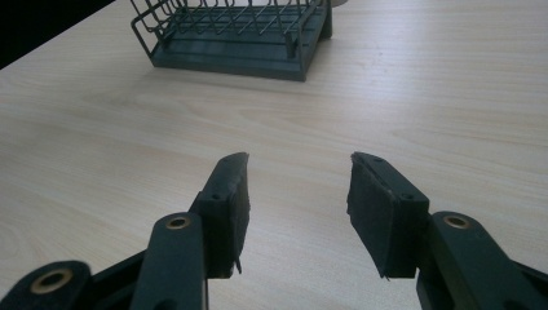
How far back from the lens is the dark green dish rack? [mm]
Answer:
320 mm
